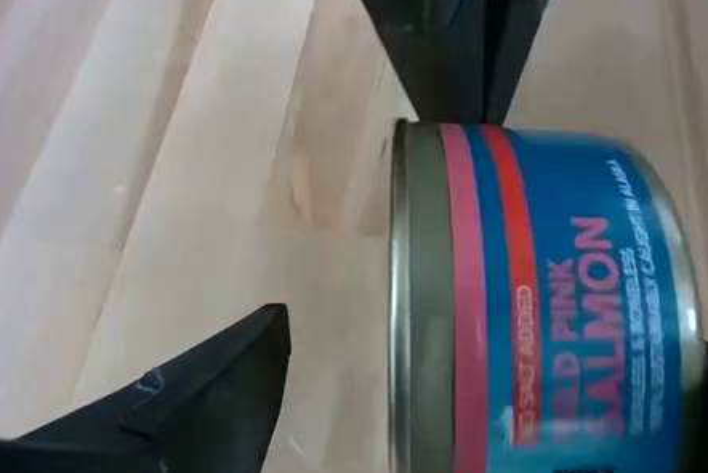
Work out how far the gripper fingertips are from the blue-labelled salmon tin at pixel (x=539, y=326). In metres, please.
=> 0.039
